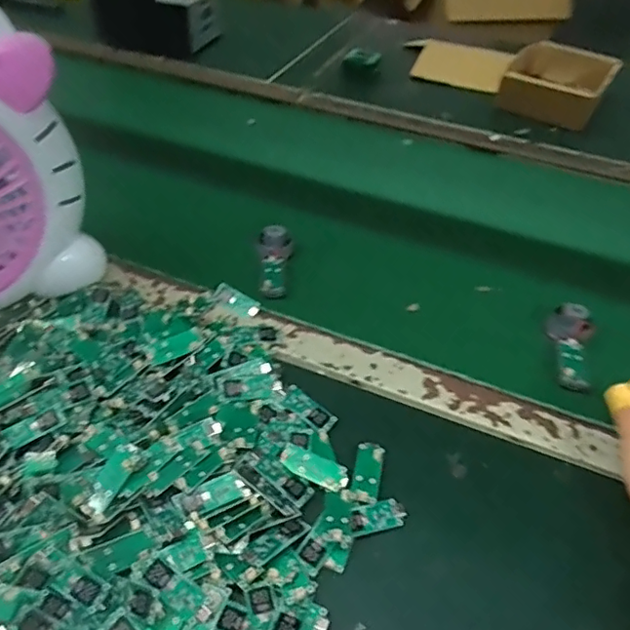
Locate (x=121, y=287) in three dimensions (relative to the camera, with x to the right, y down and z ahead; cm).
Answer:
(-18.6, -2.7, 53.3)

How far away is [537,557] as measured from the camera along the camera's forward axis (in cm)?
38.0

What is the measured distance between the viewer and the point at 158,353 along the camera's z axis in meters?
0.470

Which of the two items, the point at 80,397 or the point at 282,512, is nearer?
the point at 282,512

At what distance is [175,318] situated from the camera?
494 mm

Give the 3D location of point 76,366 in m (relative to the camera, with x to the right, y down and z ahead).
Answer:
(-0.192, 0.041, 0.445)

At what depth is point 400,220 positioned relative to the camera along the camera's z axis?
68.5 cm

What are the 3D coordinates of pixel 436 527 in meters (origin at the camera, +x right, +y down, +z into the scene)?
(0.086, 0.151, 0.394)

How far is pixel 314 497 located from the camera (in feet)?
1.303

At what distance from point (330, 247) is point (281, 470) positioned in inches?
10.98

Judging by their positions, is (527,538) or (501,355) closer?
(527,538)

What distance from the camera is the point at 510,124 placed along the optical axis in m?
0.843

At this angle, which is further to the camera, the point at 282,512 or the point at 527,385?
the point at 527,385

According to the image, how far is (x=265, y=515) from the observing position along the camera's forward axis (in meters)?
0.381

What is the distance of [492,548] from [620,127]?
83.1 centimetres

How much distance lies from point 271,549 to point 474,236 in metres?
0.471

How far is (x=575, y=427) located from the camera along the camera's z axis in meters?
0.453

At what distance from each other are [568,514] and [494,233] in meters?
0.381

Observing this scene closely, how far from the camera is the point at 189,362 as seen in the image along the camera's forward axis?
0.463m

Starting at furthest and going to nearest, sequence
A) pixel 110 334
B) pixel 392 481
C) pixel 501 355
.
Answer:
pixel 501 355 → pixel 110 334 → pixel 392 481

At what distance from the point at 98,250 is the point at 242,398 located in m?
0.223

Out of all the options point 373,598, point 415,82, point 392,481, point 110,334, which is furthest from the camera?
point 415,82

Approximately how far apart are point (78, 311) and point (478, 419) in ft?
1.197
